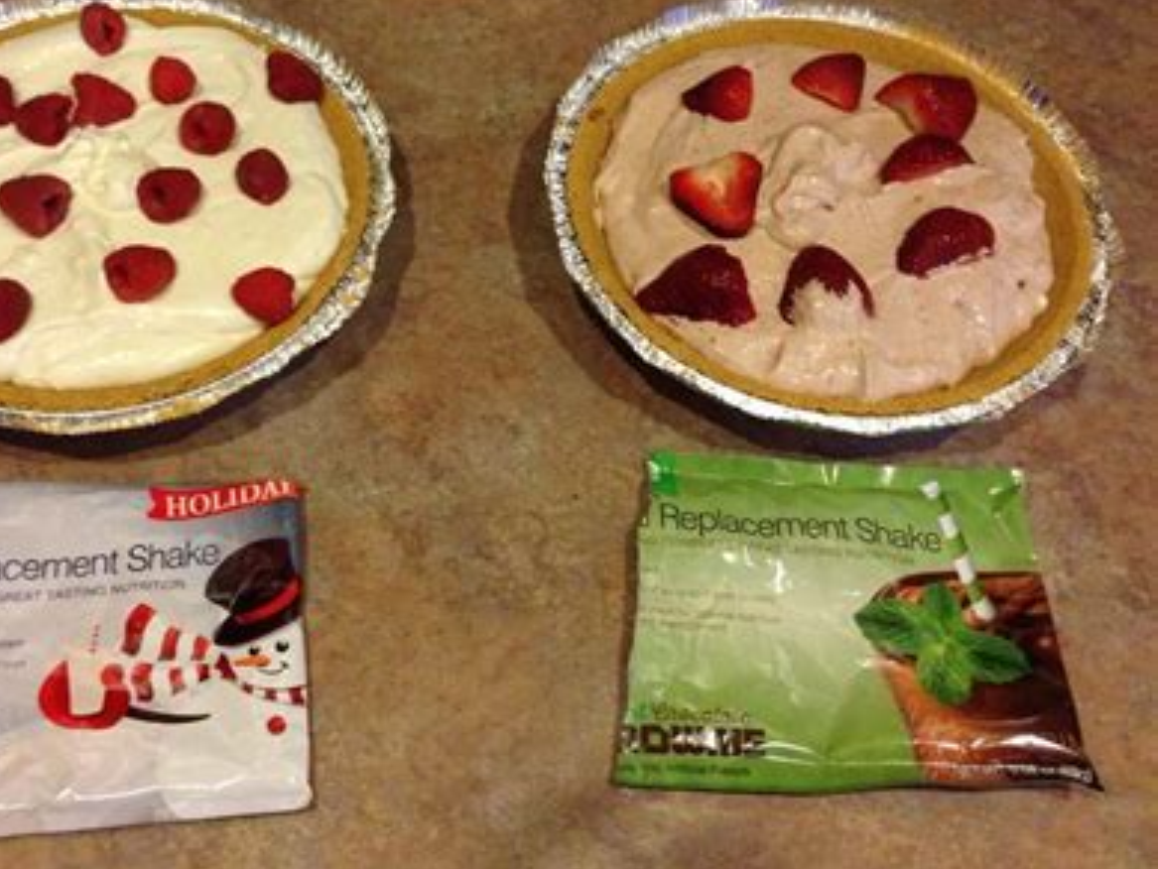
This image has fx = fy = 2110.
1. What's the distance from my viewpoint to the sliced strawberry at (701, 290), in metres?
0.755 m.
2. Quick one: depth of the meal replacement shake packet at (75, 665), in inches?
27.3 in.
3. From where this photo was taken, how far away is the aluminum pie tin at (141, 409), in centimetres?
72.8 cm.
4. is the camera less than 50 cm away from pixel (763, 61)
No.
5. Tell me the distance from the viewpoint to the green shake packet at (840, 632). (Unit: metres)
0.706 m.
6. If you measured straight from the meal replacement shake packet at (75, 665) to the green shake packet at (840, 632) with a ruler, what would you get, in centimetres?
25.4 cm.
